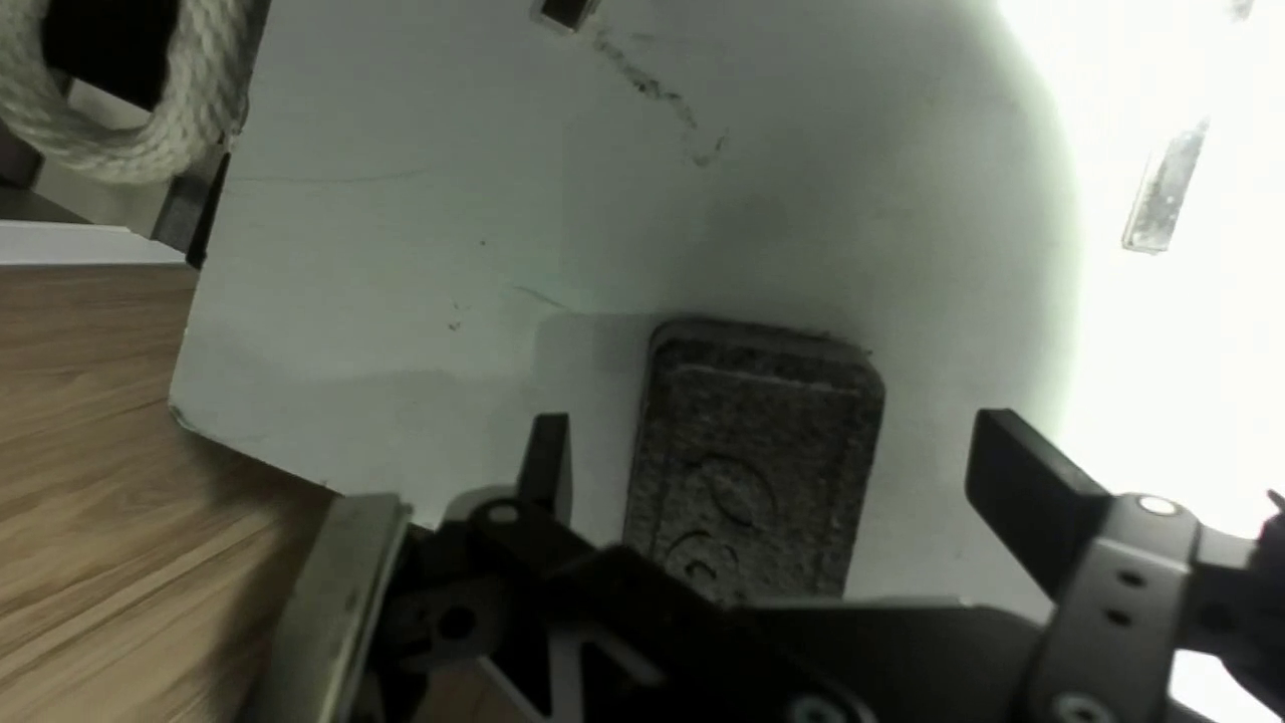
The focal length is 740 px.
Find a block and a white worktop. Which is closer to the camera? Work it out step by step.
Block: at (756, 465), depth ≈ 16.0 cm
White worktop: at (402, 271), depth ≈ 18.8 cm
Compare the depths: 16.0 < 18.8
Answer: block
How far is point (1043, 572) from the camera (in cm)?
13.3
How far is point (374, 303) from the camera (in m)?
0.190
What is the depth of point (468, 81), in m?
0.179
